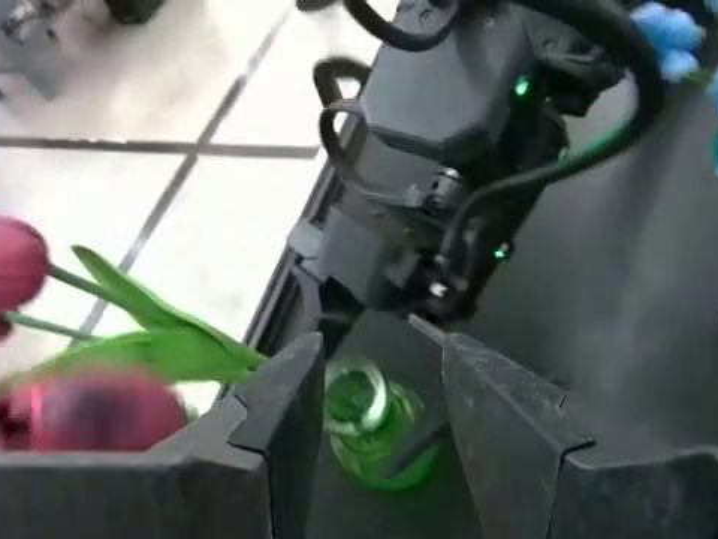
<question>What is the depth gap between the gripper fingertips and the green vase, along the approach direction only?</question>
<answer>147 mm</answer>
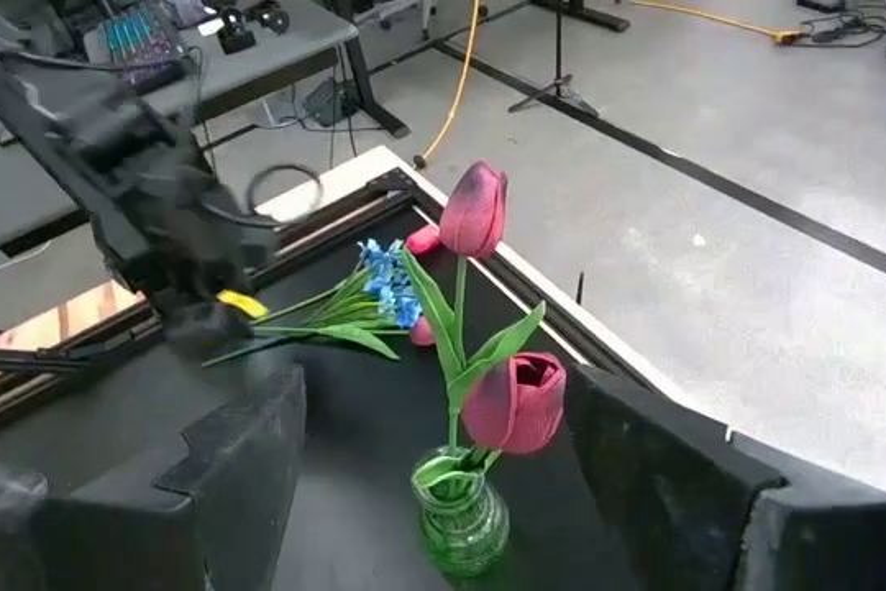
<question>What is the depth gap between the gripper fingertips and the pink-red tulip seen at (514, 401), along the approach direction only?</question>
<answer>58 mm</answer>
